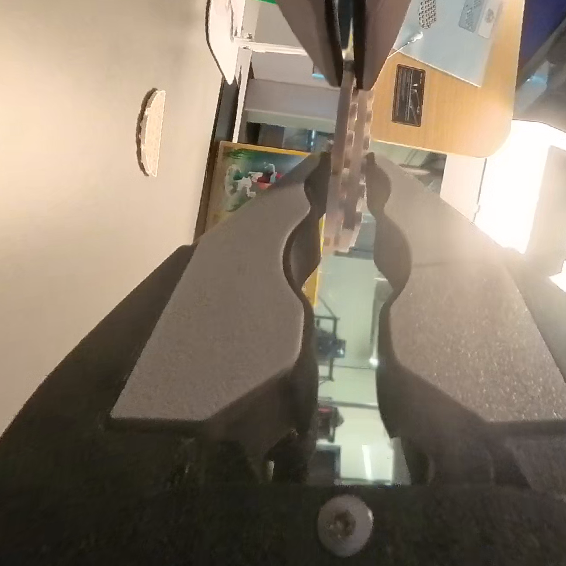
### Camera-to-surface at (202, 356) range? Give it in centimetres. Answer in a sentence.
From the viewpoint of this photo, the surface at (202, 356) is 7.9 cm away.

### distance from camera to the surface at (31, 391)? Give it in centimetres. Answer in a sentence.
The distance between the lens and the surface at (31, 391) is 25.6 cm.

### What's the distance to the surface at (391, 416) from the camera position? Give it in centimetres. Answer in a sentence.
The surface at (391, 416) is at a depth of 8.2 cm.

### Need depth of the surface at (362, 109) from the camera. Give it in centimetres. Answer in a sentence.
The camera sees the surface at (362, 109) at a depth of 12.7 cm.

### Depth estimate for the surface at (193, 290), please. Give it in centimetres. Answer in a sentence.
The surface at (193, 290) is at a depth of 9.1 cm.

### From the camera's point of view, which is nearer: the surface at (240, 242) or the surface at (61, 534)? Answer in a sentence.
Looking at the surface at (240, 242) and the surface at (61, 534), what sits nearer the lens is the surface at (61, 534).

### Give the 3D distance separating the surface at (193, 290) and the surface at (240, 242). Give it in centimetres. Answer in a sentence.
The surface at (193, 290) and the surface at (240, 242) are 1.5 cm apart.

